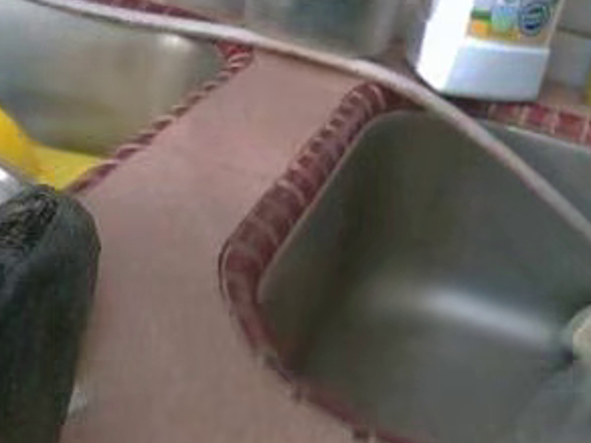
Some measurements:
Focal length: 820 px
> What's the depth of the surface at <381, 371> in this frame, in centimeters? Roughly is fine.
Approximately 51 cm.
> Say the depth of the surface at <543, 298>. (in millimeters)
Estimated at 529 mm.
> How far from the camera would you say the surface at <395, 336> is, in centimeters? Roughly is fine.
That's 53 cm.
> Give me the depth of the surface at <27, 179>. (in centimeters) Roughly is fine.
Maybe 26 cm.
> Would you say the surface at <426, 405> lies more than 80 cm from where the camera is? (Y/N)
N
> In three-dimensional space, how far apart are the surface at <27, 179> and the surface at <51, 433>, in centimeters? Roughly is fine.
That's roughly 18 cm.
